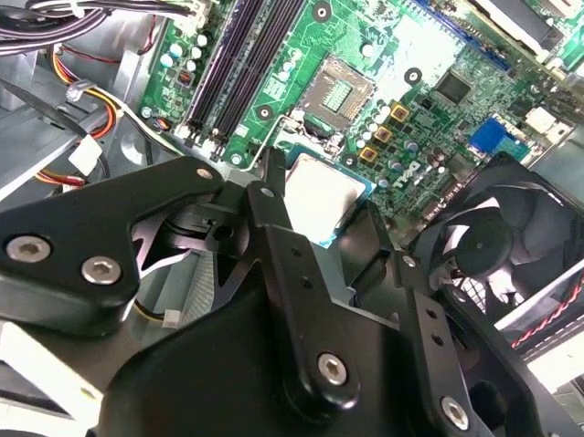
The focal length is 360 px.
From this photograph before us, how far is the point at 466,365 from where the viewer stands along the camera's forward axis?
0.345 ft

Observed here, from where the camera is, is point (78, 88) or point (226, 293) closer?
point (226, 293)

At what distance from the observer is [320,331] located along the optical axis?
71 millimetres

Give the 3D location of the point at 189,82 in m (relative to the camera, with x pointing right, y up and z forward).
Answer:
(-0.069, 0.092, 0.241)

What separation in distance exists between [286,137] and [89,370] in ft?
0.740

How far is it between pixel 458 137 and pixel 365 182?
0.161 metres

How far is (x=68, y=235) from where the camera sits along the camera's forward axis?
6.9 cm

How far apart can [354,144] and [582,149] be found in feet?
0.460

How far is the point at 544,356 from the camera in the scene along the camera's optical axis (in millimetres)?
168

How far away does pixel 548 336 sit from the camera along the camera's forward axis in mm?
168

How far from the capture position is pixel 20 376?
2.68 inches

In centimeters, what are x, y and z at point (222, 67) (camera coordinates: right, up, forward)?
(-4.6, 9.9, 23.7)

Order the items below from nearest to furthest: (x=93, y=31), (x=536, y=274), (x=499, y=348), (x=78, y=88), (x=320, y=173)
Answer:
(x=499, y=348)
(x=320, y=173)
(x=536, y=274)
(x=78, y=88)
(x=93, y=31)

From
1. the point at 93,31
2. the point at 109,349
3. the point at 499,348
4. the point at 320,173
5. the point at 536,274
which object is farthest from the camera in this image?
the point at 93,31

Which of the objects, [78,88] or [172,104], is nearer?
[78,88]

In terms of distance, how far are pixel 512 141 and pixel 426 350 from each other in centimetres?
21.8

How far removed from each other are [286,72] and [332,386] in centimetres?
22.1

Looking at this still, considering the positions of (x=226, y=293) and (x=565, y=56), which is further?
(x=565, y=56)

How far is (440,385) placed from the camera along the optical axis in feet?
0.242

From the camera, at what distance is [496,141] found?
0.805 ft

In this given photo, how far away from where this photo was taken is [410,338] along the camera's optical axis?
0.281 feet

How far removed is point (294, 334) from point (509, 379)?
0.214 ft

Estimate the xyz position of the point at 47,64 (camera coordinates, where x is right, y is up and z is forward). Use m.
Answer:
(-0.149, 0.094, 0.216)
